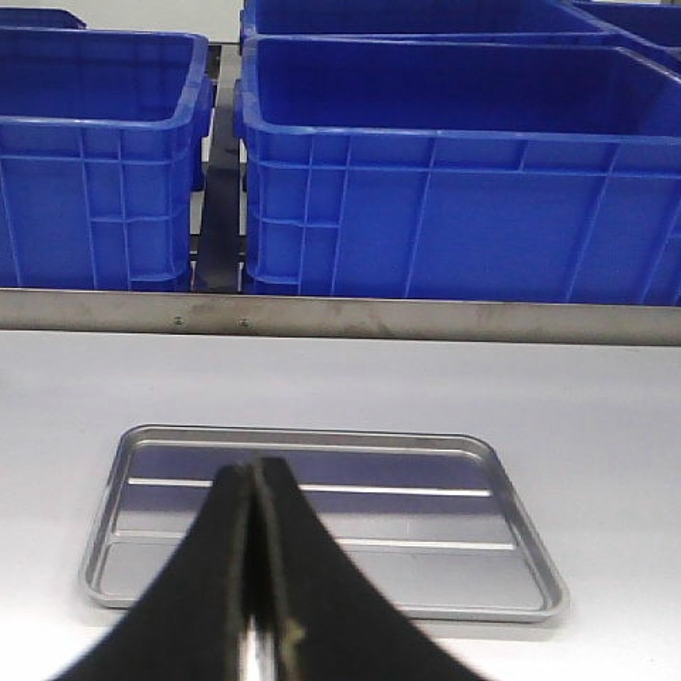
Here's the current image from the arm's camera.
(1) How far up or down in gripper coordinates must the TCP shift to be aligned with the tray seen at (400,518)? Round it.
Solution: down 7 inches
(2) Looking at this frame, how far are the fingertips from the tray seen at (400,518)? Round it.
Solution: about 12 inches
